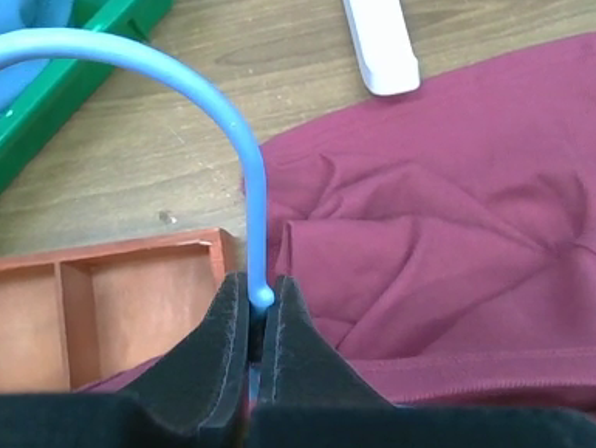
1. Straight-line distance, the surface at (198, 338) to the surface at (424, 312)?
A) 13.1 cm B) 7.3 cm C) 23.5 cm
C
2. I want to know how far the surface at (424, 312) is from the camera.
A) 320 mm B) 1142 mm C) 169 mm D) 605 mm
A
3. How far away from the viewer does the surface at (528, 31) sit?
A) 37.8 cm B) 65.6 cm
A
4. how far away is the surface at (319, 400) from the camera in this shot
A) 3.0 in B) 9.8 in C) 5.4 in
A
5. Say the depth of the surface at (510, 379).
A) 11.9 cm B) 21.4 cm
B
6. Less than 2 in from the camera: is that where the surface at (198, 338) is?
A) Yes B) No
B
